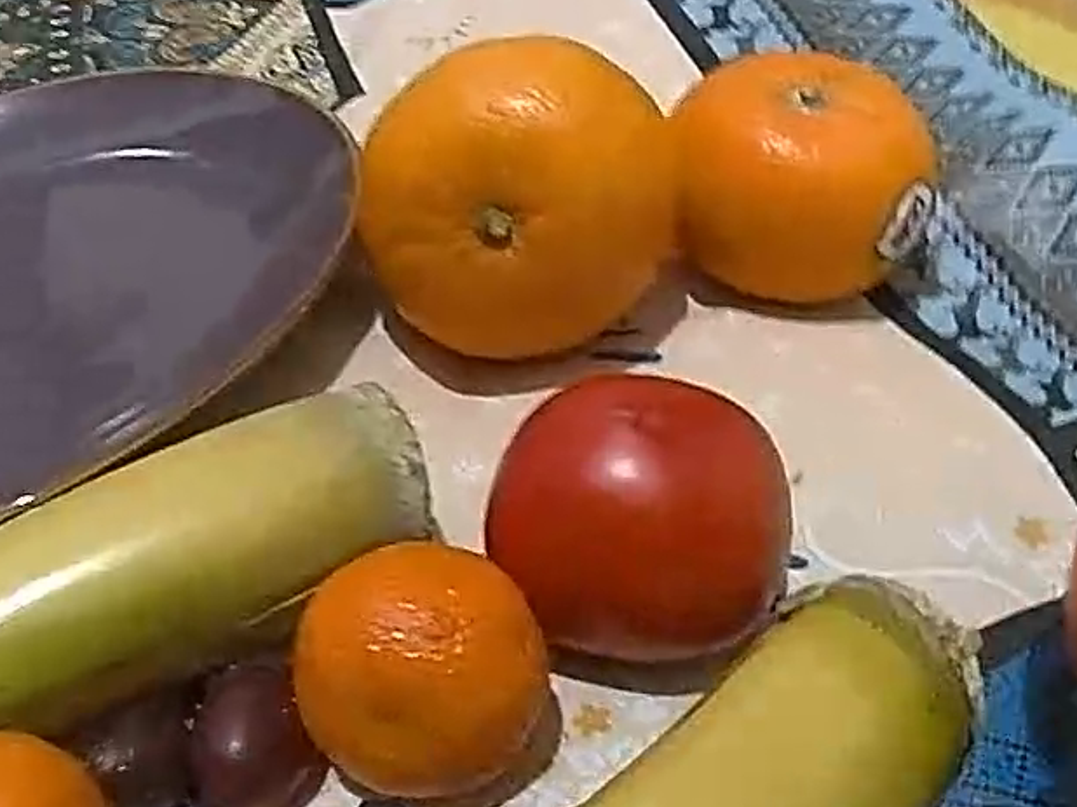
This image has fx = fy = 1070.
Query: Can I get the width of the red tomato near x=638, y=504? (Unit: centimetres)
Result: roughly 4.7 centimetres
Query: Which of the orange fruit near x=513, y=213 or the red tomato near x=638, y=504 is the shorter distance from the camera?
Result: the red tomato
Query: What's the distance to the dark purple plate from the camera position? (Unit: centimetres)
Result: roughly 21.6 centimetres
